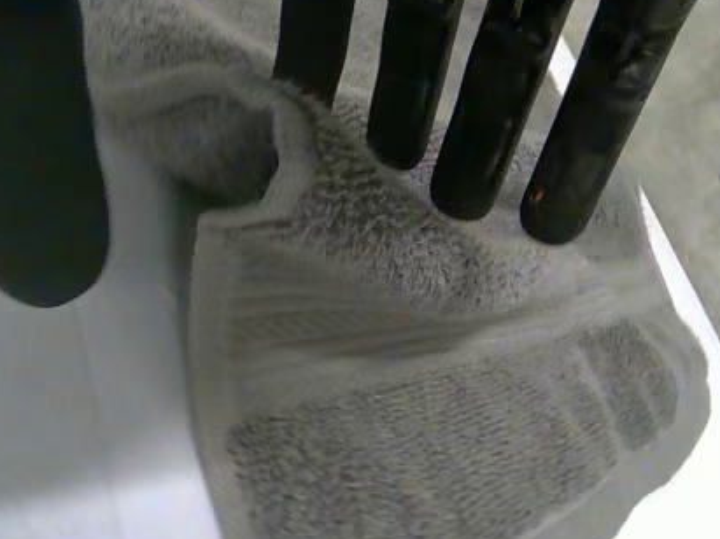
Query: More than 0.3 metres between the camera and the spot at (699,193)?
1. Yes
2. No
Result: 1.
Query: More than 0.97 metres between the camera and the spot at (715,69)?
1. Yes
2. No
Result: 2.
Query: More than 0.9 metres between the camera and the spot at (706,46)?
1. No
2. Yes
Result: 1.
